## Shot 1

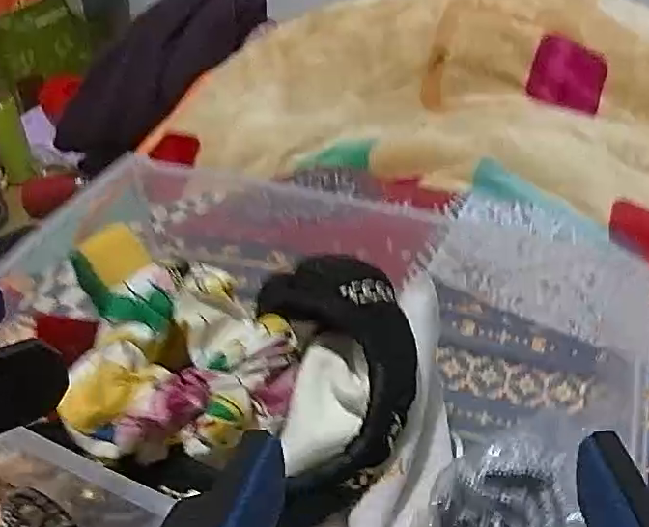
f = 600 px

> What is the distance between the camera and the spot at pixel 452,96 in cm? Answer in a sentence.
From where the picture was taken, the spot at pixel 452,96 is about 63.2 cm away.
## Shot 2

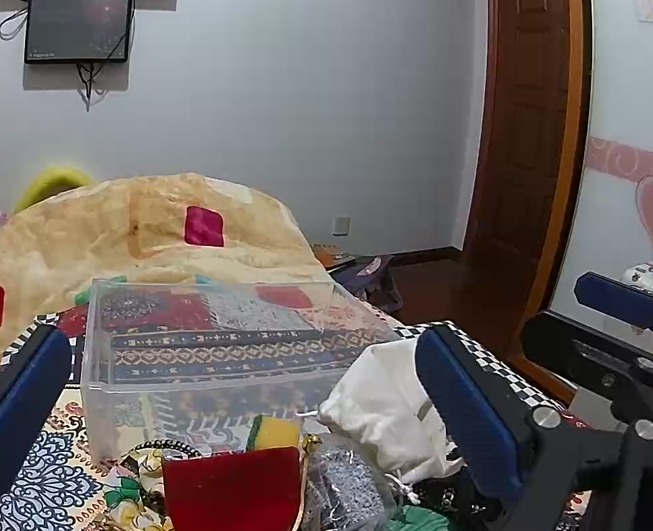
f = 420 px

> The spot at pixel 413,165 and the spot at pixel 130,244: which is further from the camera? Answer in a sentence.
Ranking the spot at pixel 413,165 and the spot at pixel 130,244 by depth, the farther comes out as the spot at pixel 413,165.
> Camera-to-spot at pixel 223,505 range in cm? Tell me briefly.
The spot at pixel 223,505 sits 19.6 cm from the camera.
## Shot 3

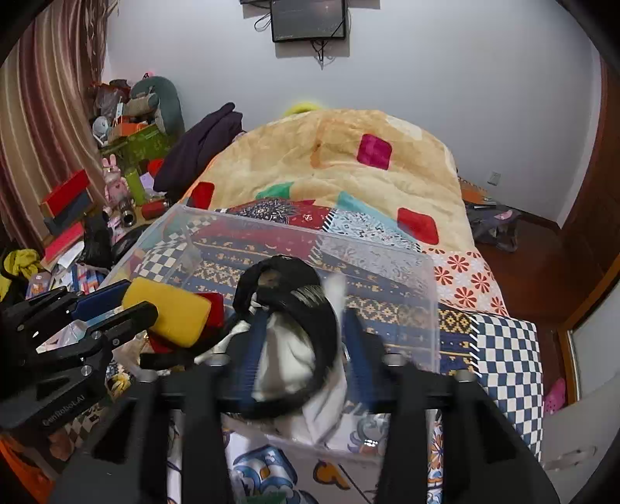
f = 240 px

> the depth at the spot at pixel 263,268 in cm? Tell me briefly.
The depth of the spot at pixel 263,268 is 16.3 cm.
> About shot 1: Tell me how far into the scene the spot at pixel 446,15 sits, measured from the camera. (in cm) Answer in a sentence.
The spot at pixel 446,15 lies at roughly 65.3 cm from the camera.
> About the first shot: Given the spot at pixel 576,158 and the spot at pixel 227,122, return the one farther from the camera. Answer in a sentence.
Out of the spot at pixel 576,158 and the spot at pixel 227,122, the one further from the camera is the spot at pixel 227,122.
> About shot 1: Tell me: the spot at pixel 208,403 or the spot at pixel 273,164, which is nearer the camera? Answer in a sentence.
Of the spot at pixel 208,403 and the spot at pixel 273,164, the one in front from the camera's view is the spot at pixel 208,403.
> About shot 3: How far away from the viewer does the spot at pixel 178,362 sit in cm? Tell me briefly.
The spot at pixel 178,362 sits 13.9 cm from the camera.
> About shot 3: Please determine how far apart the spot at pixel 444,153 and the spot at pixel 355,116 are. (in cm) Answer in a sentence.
The Euclidean distance from the spot at pixel 444,153 to the spot at pixel 355,116 measures 28.5 cm.
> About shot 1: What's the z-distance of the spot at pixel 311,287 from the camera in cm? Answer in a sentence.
From the lens, the spot at pixel 311,287 is about 20.4 cm away.
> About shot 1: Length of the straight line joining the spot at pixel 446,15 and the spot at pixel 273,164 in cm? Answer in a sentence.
distance from the spot at pixel 446,15 to the spot at pixel 273,164 is roughly 26.8 cm
